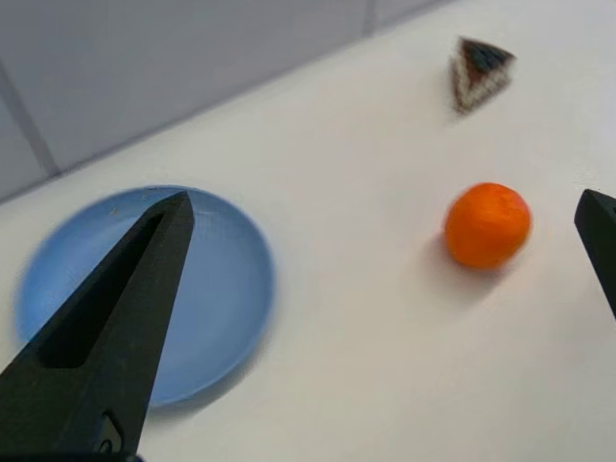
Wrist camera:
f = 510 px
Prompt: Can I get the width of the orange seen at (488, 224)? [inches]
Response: Roughly 3 inches.

